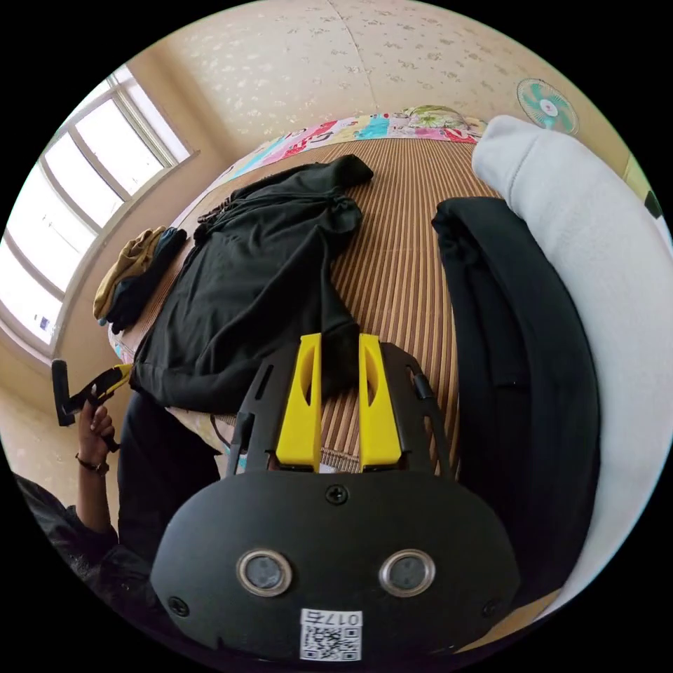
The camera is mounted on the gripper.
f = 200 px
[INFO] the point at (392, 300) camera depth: 0.178m
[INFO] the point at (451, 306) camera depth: 0.156m
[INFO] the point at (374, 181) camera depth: 0.282m
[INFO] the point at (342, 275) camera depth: 0.206m
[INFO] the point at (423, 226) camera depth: 0.208m
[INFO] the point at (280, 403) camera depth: 0.077m
